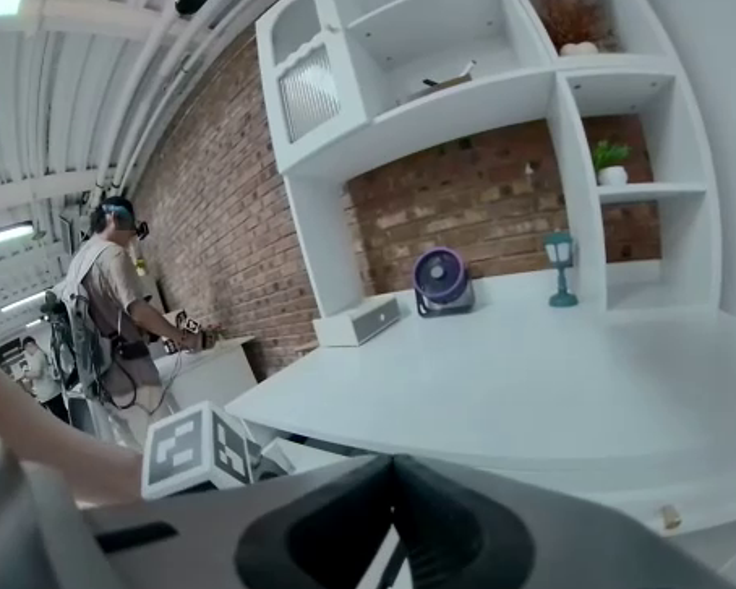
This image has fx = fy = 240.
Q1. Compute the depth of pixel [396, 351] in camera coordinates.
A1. Looks like 19.9 inches.

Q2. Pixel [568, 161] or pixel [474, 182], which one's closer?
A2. Pixel [568, 161] is nearer.

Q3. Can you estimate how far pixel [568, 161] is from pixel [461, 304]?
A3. Straight line: 17.9 inches.

